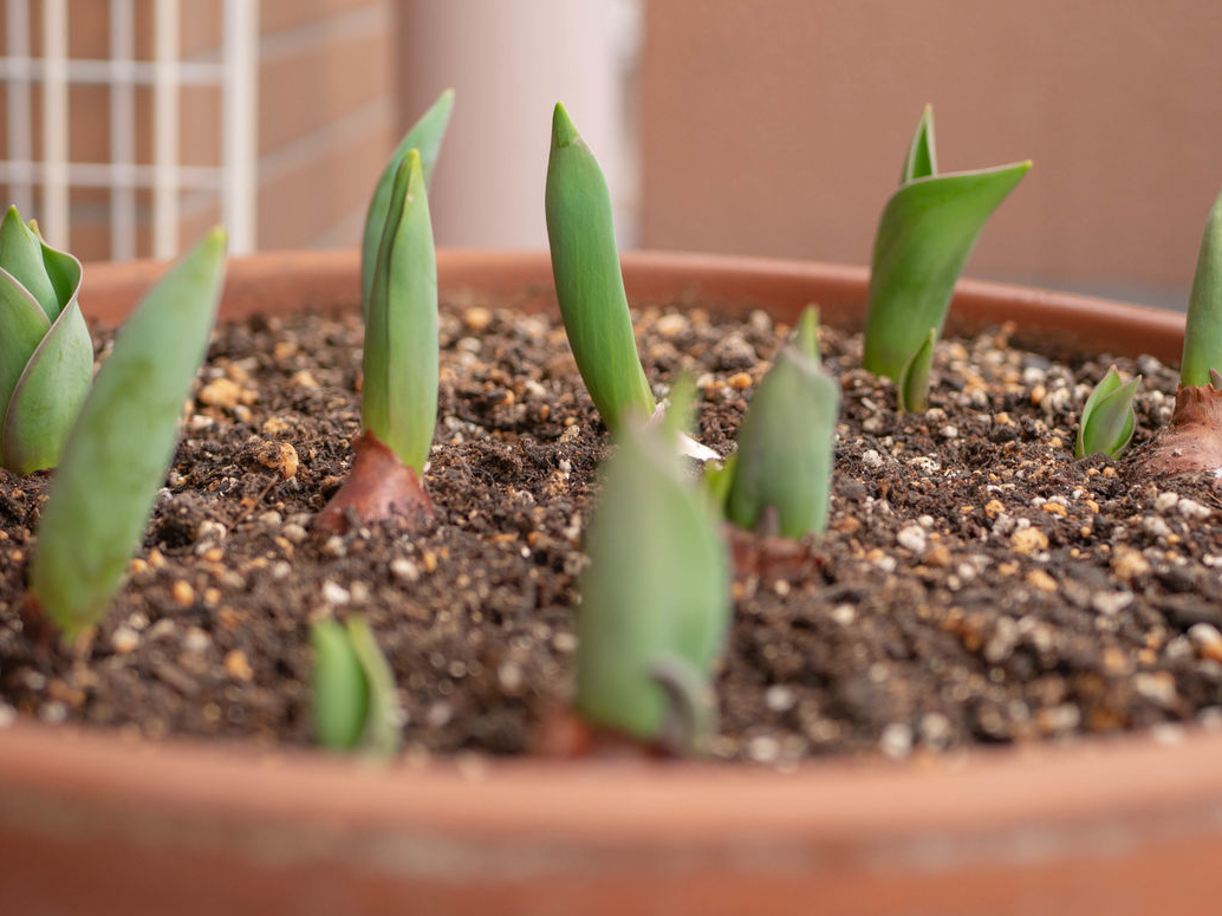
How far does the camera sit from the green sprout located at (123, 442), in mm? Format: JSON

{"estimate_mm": 385}

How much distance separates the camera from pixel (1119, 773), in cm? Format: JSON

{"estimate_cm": 32.5}

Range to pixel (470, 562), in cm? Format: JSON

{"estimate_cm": 45.5}

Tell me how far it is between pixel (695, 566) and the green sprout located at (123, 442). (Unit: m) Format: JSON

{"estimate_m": 0.105}

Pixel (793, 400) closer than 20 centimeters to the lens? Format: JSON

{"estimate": false}

